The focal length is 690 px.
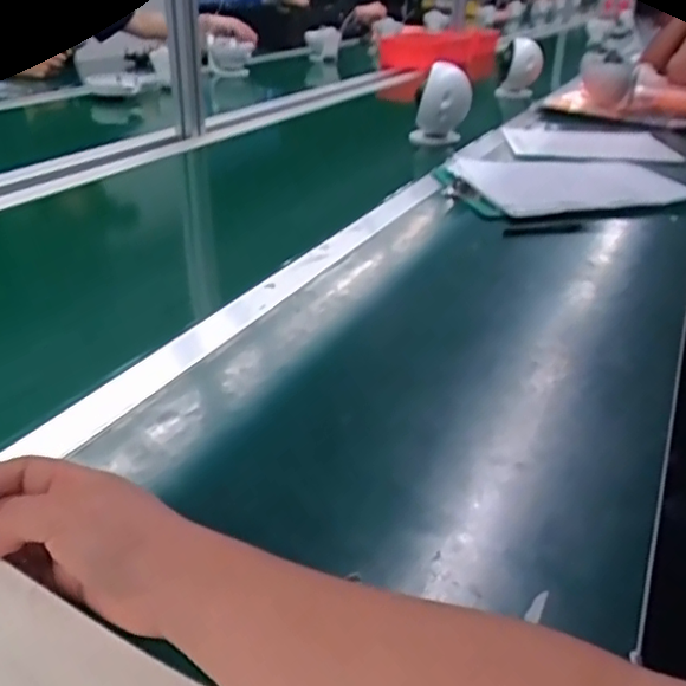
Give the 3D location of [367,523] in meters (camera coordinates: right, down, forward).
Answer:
(0.014, 0.106, 0.406)

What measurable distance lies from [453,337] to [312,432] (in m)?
0.17

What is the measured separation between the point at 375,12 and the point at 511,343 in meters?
2.45

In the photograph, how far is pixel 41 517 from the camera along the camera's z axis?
0.30 meters

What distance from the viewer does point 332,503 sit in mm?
420

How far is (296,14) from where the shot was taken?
2.25 metres

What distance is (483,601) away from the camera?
14.21 inches

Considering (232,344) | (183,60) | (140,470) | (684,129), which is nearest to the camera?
(140,470)

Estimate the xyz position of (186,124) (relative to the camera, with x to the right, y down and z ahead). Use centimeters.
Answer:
(-26.6, -37.0, 117.5)

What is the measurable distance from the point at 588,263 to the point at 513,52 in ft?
3.38

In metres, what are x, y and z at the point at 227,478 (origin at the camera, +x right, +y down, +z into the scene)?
(-0.073, 0.086, 0.440)

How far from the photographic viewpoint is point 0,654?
30.4 centimetres

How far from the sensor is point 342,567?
1.233ft

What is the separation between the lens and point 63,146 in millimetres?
1755

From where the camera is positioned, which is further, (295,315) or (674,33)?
(674,33)

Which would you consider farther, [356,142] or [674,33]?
[674,33]

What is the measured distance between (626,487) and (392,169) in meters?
0.91

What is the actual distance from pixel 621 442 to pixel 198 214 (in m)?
0.98

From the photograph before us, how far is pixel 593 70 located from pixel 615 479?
3.969 feet

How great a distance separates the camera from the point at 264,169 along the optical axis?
146.7 cm

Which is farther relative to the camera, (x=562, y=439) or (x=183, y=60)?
(x=183, y=60)

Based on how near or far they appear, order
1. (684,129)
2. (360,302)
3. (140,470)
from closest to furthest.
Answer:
1. (140,470)
2. (360,302)
3. (684,129)

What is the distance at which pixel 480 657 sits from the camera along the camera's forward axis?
0.27 metres
